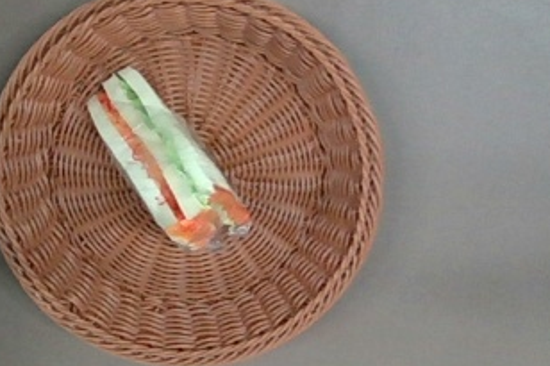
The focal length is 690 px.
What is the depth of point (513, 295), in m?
0.594
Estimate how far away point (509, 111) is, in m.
0.557
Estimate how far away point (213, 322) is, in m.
0.567
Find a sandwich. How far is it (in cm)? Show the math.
Pixel: (166, 159)
Endpoints: (133, 184), (195, 142)
Span in pixels = sqrt((195 - 133)^2 + (184 - 142)^2) = 75 px
Actual span ≈ 5.0 cm
Distance from the camera = focal length * actual span / span in pixels = 690 * 5.0 / 75 = 46.0 cm
